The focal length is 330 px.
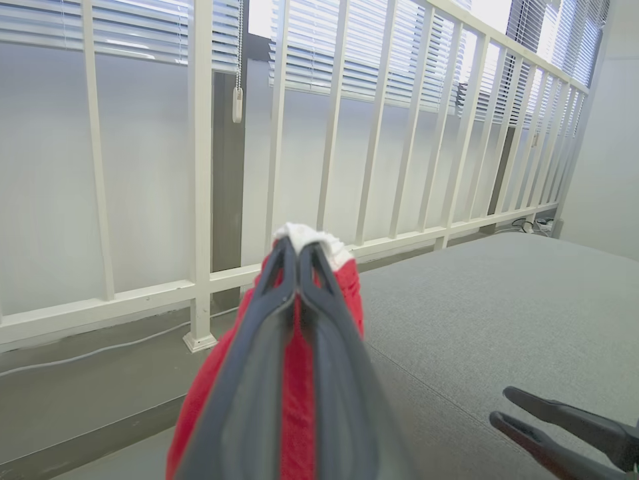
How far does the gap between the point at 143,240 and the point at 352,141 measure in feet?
2.48

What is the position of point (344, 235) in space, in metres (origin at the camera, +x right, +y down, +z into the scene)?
(0.094, -0.020, 1.266)

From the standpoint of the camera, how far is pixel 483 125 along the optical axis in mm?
1517

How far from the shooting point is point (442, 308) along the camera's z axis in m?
0.58

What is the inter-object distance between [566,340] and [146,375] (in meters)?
0.79

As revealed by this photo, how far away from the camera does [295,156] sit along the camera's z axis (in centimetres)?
106.2

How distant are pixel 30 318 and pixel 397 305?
0.67 m

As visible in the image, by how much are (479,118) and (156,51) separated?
1369mm

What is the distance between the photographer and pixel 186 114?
0.84m

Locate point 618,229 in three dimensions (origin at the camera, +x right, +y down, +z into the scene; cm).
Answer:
(182.2, -6.8, 209.6)

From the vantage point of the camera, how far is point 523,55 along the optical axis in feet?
4.64

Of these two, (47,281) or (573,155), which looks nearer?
(47,281)

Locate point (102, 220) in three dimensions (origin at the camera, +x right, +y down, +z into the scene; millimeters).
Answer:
(-412, -37, 575)

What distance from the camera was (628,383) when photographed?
17.90 inches

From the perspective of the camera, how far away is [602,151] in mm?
2110

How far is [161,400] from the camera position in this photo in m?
0.64

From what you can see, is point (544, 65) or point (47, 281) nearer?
point (47, 281)

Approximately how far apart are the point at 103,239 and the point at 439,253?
0.76 metres

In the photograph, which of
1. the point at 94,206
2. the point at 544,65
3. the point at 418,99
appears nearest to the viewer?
the point at 94,206

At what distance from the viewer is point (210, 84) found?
636 mm

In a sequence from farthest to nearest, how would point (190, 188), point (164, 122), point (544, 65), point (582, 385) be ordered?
point (544, 65) > point (164, 122) > point (190, 188) > point (582, 385)

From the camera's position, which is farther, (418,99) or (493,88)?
(493,88)

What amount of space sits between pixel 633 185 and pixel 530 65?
1116mm
